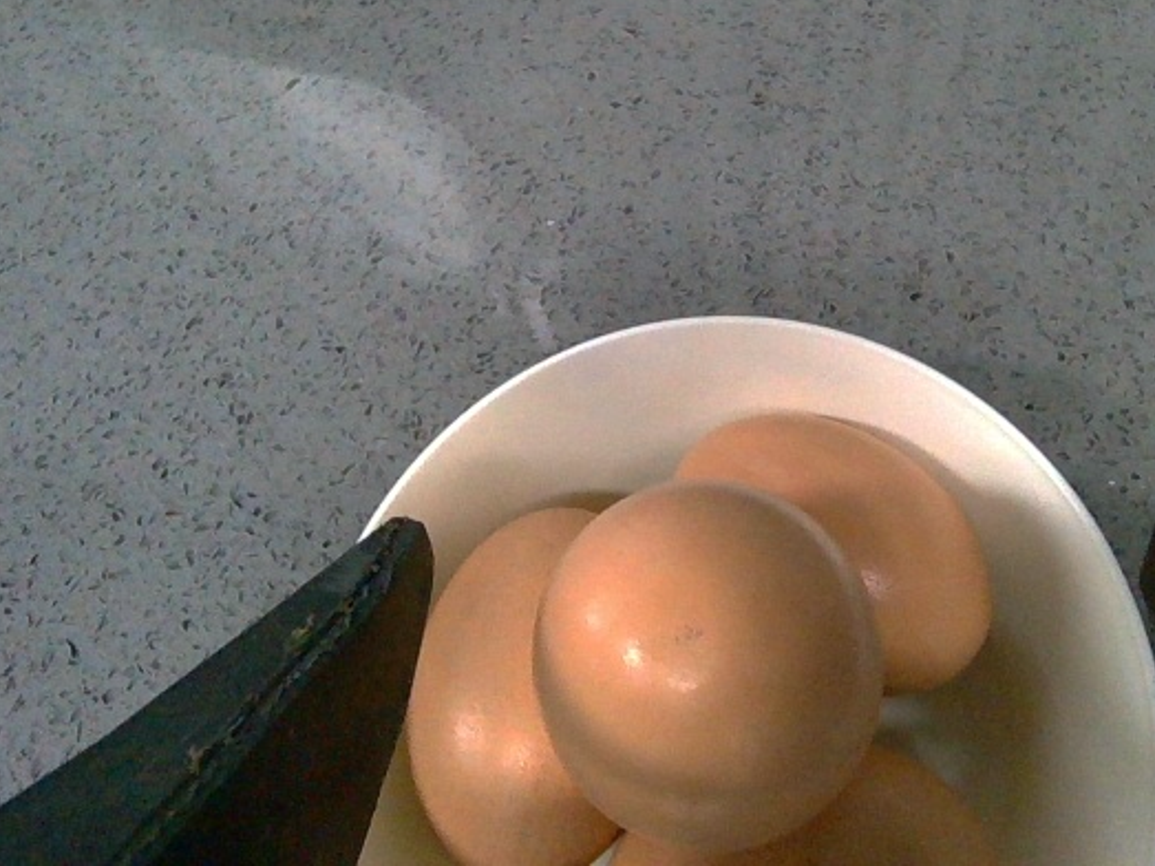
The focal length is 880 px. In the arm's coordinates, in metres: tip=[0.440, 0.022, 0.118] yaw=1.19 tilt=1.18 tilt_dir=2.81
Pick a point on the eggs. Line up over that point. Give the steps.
Eggs: pixel (710, 663)
Going straight down, the gripper lands at: (768, 544)
Error right in the image: about -0.007 m
Error up in the image: about -0.016 m
Image right, in the arm's axes = (cos(yaw), sin(yaw)) = (cos(1.19), sin(1.19)) = (0.372, 0.928)
Image up, in the arm's axes = (-sin(yaw), cos(yaw)) = (-0.928, 0.372)
Move = error right * image right + error up * image up = -0.007 * (0.372, 0.928) + (-0.016) * (-0.928, 0.372) = (0.012, -0.012) m
Target = tip + move = (0.440, 0.022) + (0.012, -0.012) = (0.452, 0.010) m
Distance to move = sqrt(0.012^2 + (-0.012)^2) = 0.017 m
Lined up to begin with (within 0.02 m)? 0.017 < 0.02, so yes
